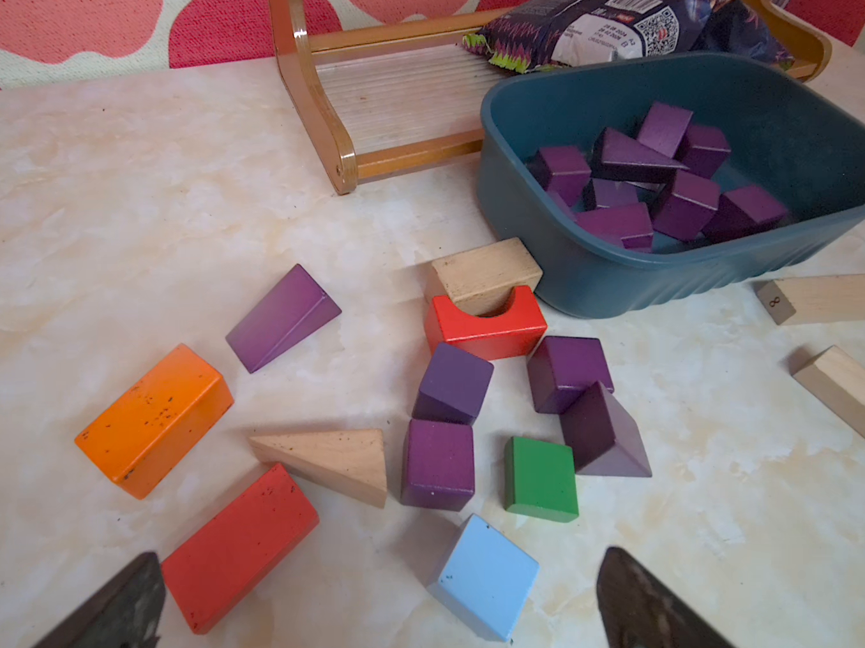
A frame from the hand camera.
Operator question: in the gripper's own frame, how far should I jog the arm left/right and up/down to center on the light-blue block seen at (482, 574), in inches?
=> 1.6 inches right and 2.5 inches down
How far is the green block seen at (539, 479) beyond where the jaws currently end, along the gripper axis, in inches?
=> 3.3 inches
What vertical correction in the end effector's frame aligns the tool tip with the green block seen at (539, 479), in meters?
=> 0.061 meters down
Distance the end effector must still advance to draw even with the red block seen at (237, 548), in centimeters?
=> 5.7 centimeters
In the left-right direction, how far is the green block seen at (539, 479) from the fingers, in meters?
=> 0.076 meters right
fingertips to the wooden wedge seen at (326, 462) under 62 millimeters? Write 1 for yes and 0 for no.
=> 0
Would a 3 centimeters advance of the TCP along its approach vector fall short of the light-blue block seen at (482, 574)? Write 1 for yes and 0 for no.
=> 1
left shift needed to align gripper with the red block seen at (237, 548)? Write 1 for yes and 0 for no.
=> 1
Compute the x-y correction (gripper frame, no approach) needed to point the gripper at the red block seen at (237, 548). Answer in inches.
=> 2.2 inches left and 2.7 inches down
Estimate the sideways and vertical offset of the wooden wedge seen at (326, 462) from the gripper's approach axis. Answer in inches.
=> 0.8 inches left and 1.7 inches down
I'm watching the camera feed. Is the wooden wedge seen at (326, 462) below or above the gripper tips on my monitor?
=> above
